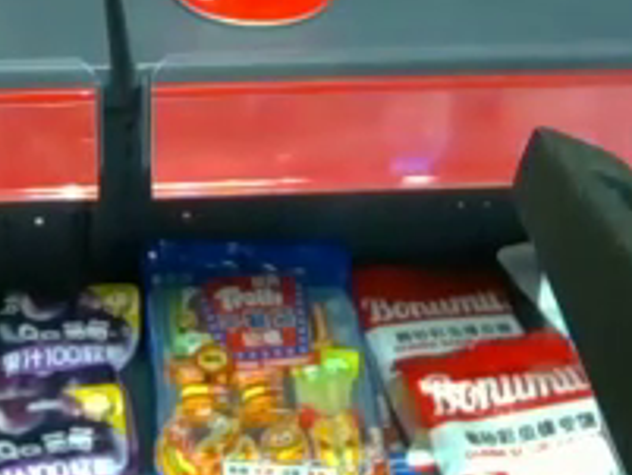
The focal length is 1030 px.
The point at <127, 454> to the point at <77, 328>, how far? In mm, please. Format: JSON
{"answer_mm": 111}
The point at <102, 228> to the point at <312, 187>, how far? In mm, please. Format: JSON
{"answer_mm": 445}
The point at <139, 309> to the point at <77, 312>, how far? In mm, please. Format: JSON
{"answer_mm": 48}
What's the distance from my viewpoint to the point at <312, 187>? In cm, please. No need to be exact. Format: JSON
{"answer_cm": 38}
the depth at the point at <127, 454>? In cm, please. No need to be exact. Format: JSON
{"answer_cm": 69}
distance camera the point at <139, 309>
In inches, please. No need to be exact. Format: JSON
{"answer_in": 30}
